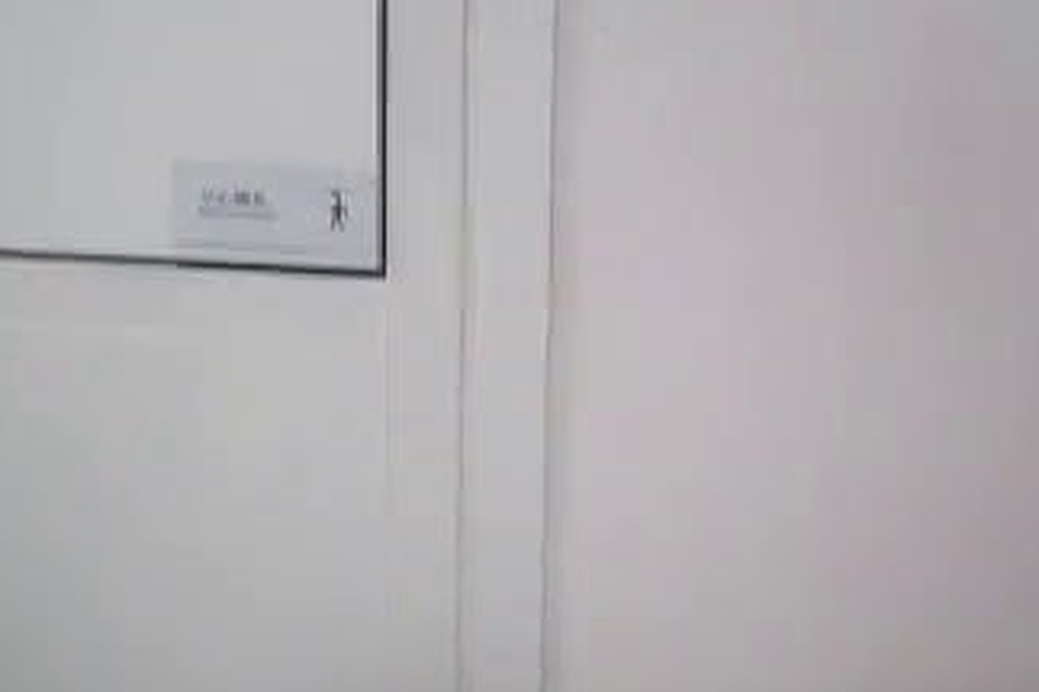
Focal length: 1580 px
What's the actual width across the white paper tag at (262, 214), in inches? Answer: 2.6
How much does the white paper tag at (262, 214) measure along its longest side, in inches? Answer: 5.8
